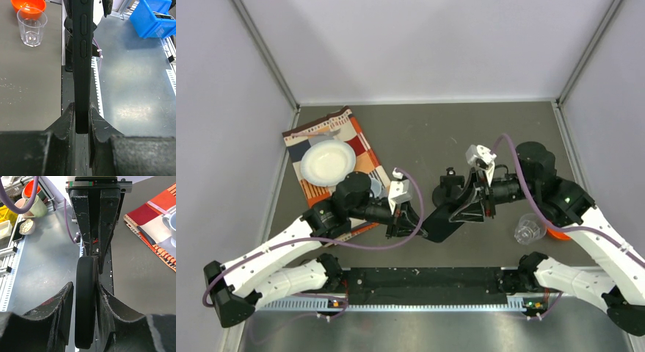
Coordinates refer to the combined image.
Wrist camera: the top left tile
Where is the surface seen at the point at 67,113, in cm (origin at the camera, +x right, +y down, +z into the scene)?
(-1.6, 2.0, 11.1)

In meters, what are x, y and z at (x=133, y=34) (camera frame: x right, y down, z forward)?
(0.216, -0.254, 0.693)

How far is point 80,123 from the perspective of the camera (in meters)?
0.118

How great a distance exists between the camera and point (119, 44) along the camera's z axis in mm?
624

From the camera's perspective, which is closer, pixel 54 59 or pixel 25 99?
pixel 25 99

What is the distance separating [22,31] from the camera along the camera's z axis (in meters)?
0.421

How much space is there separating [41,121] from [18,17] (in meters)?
0.296

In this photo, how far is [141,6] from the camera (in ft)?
2.144

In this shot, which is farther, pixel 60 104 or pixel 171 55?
pixel 171 55

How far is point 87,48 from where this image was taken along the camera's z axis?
3.44 inches

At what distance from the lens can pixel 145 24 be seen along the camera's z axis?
65.2 centimetres

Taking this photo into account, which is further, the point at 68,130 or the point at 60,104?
the point at 60,104

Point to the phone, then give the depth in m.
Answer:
[81, 55], 0.090 m

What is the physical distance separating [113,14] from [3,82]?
60.3 cm

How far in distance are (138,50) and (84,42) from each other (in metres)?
0.625

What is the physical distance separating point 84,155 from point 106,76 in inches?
10.75

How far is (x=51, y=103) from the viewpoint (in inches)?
15.92

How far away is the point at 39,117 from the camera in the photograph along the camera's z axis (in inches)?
14.78
